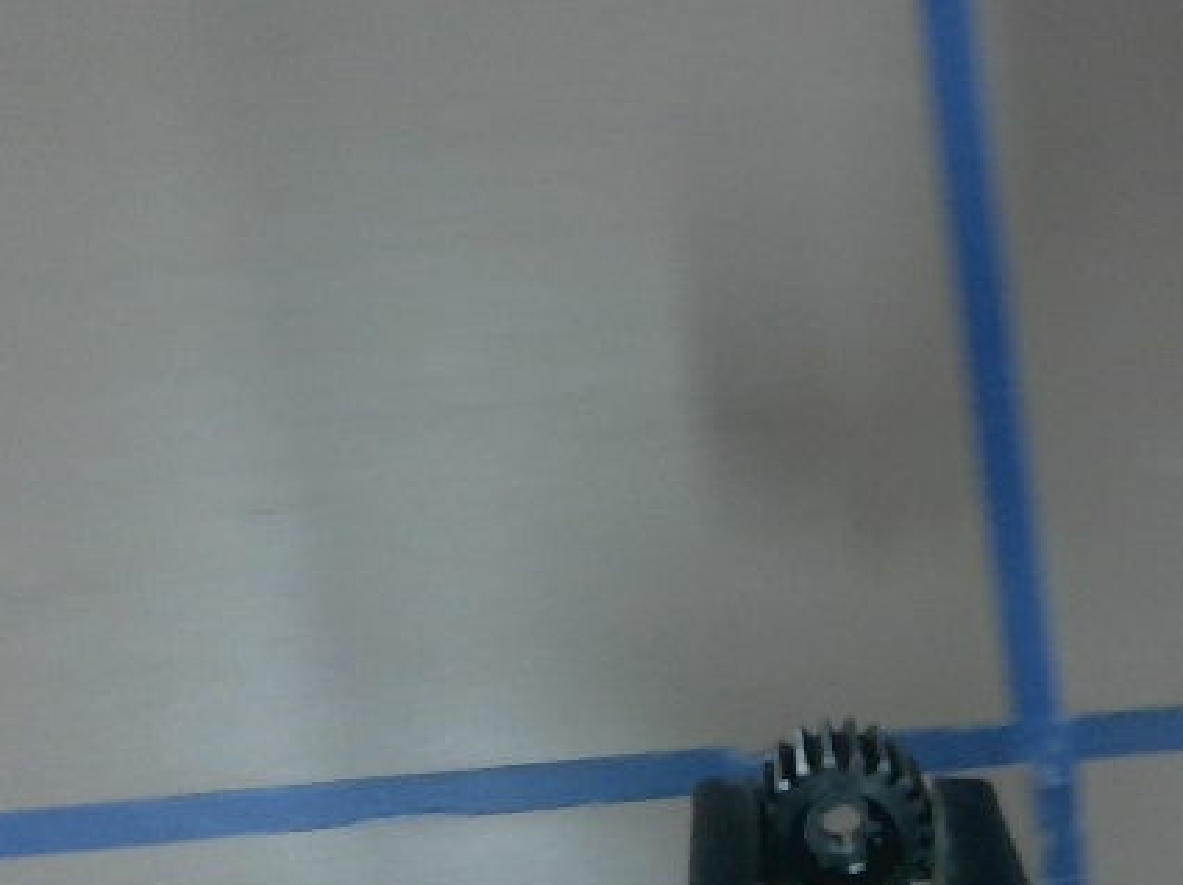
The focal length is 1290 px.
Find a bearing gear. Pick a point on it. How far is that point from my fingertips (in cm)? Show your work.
Where the fingertips would meet: at (842, 860), depth ≈ 16.0 cm
Bearing gear: at (850, 808), depth ≈ 15.5 cm
Ahead = object depth − fingertip depth = 15.5 − 16.0 = -0.5 cm
Right of the fingertips ≈ 0.1 cm
Down from the fingertips ≈ -0.8 cm
Total distance = √(ahead² + right² + down²) = √((-0.5)² + 0.1² + (-0.8)²) = 0.9 cm
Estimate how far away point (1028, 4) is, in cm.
24.5
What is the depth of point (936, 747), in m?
0.264
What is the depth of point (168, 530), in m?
0.257
